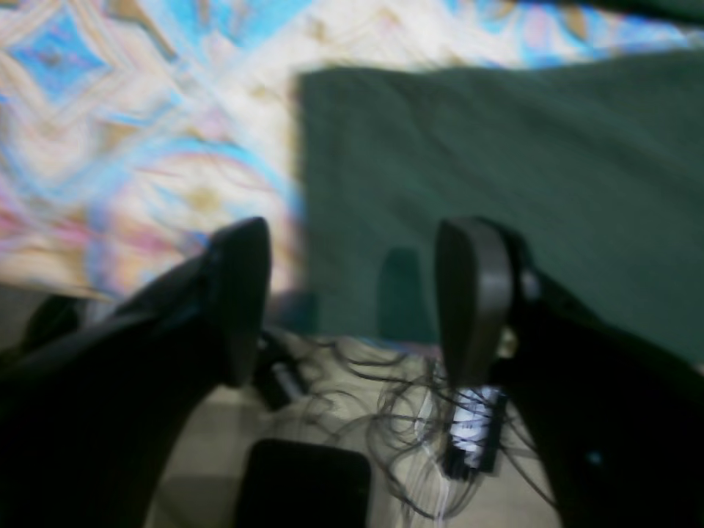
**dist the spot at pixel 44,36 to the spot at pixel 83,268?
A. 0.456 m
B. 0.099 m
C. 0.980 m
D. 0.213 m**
B

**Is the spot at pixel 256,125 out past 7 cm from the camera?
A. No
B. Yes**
B

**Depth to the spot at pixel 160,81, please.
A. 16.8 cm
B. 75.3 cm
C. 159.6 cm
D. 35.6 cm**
A

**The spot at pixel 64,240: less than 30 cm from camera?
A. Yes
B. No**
A

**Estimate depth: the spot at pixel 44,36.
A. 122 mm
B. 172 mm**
B

